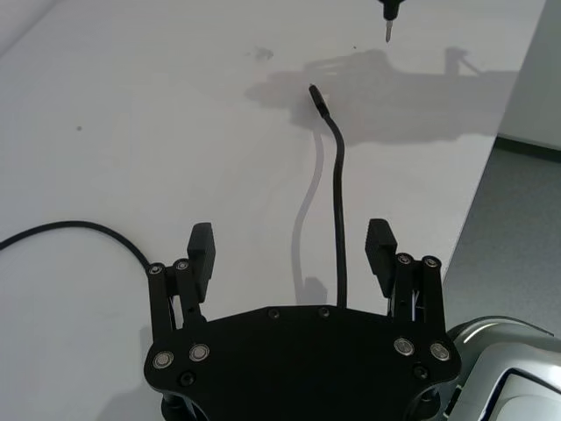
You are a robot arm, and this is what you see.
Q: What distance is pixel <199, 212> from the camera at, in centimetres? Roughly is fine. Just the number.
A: 26
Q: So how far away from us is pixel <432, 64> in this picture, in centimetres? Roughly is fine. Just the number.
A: 30
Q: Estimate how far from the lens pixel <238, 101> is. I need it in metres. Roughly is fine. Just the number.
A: 0.32
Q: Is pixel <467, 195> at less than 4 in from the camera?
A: nope
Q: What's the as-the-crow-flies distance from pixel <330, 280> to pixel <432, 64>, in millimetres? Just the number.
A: 218
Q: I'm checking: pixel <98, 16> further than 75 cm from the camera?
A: nope
